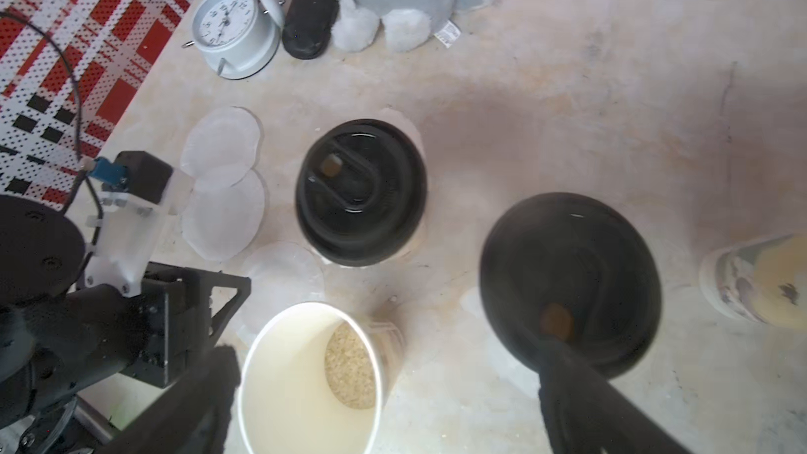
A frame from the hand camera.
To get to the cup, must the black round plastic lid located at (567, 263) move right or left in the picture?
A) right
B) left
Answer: B
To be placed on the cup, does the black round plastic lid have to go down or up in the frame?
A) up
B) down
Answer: B
